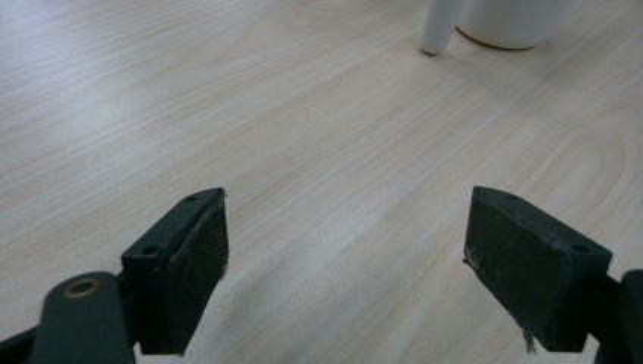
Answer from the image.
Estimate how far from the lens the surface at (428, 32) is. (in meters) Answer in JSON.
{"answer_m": 0.203}
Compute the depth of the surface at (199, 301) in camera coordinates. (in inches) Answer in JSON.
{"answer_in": 3.0}
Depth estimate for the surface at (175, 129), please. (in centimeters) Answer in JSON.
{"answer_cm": 16.2}
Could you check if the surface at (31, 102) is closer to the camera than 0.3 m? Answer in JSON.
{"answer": true}
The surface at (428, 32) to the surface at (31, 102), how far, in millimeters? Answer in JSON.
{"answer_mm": 223}
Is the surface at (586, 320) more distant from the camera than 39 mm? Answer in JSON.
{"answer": true}
